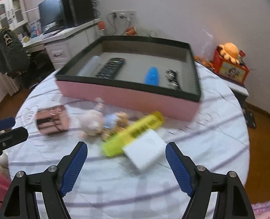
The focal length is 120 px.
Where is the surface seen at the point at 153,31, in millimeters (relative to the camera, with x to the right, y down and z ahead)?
(180, -699, 958)

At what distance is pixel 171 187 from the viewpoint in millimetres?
133

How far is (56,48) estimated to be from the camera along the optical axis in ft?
2.538

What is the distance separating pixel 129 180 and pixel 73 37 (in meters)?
1.023

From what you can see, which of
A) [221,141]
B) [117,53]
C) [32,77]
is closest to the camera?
[221,141]

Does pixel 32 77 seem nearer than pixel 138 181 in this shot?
No

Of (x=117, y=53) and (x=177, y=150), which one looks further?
(x=117, y=53)

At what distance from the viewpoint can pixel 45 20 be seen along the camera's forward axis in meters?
0.908

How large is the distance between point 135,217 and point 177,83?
0.792ft

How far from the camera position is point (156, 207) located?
0.378ft

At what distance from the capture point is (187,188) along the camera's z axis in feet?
0.216

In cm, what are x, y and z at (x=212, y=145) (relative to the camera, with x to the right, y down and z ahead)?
(12.6, 5.7, 16.6)

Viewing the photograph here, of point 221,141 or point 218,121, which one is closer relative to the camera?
point 221,141

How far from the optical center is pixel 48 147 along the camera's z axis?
0.167 metres

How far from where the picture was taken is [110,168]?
15.3 cm

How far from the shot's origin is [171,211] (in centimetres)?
10.9

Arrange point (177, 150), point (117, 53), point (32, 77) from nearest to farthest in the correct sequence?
point (177, 150)
point (117, 53)
point (32, 77)

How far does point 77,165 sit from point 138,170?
9.2 cm

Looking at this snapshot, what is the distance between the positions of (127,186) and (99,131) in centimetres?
8.9

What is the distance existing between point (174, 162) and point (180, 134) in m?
0.098

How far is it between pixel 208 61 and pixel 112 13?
1.008 meters

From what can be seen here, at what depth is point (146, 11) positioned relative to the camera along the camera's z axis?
33.36 inches

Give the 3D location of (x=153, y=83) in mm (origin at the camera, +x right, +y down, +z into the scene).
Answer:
(37, -51, 239)
